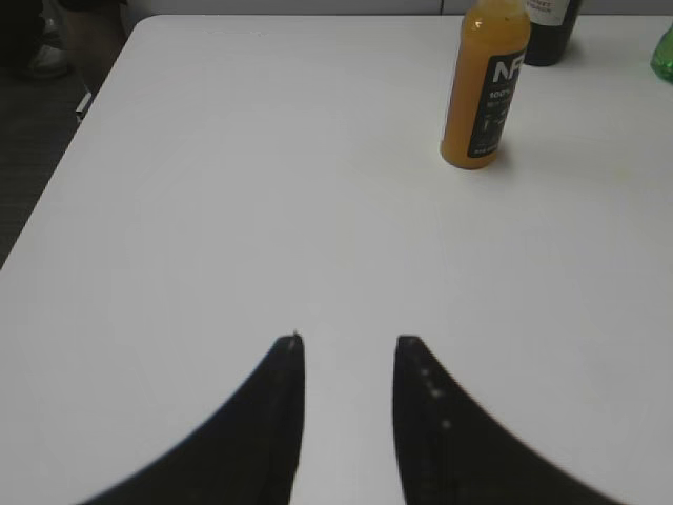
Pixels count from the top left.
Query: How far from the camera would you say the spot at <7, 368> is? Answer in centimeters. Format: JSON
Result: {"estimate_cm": 33.4}
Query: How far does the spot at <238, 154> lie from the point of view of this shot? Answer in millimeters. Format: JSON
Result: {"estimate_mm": 460}
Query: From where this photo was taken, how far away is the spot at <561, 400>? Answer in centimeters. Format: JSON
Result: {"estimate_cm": 30.4}
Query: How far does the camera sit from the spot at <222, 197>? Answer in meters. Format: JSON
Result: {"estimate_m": 0.426}
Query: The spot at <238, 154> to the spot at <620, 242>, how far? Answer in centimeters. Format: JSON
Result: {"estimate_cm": 31.5}
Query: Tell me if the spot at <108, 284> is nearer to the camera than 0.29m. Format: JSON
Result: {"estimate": false}
